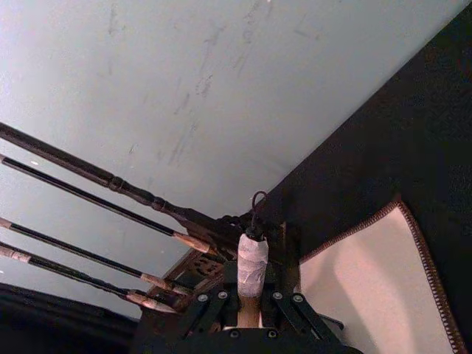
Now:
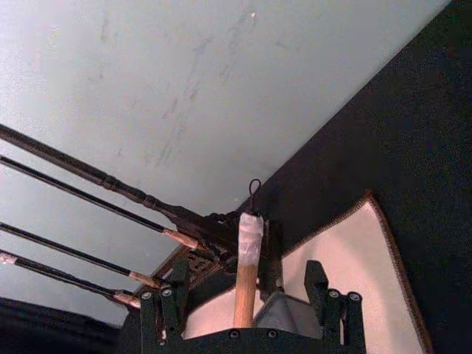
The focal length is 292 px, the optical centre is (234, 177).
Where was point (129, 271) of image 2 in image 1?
[141, 273]
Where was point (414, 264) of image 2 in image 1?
[455, 283]
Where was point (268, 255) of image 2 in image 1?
[284, 260]
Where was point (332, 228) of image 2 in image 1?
[356, 234]
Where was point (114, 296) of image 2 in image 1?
[127, 296]
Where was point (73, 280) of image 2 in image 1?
[86, 280]
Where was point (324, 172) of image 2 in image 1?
[346, 171]
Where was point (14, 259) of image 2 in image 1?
[27, 258]
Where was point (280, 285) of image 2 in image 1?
[298, 291]
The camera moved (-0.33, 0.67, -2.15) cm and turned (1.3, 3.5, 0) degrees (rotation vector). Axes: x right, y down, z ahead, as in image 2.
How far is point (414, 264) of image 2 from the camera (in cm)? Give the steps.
In image 1: (455, 283)
Lens distortion: small
With the camera's turn undone = (455, 283) rotated by (-1.3, -3.5, 0) degrees = (430, 286)
Shift in y = 286 − 264 = 22 px
Pixels from centre = 286 − 177 = 109 px
Depth = (focal length × move down − pixels from centre × move ahead) ÷ shift = (292 × 0.67 − 109 × (-2.15)) ÷ 22 = (195.64 − (-234.35)) ÷ 22 = 429.99 ÷ 22 = 19.5 cm
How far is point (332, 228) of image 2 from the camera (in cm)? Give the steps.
In image 1: (356, 234)
Lens distortion: small
With the camera's turn undone = (356, 234) rotated by (-1.3, -3.5, 0) degrees = (336, 240)
Shift in y = 240 − 228 = 12 px
Pixels from centre = 240 − 177 = 63 px
Depth = (focal length × move down − pixels from centre × move ahead) ÷ shift = (292 × 0.67 − 63 × (-2.15)) ÷ 12 = (195.64 − (-135.45)) ÷ 12 = 331.09 ÷ 12 = 27.6 cm
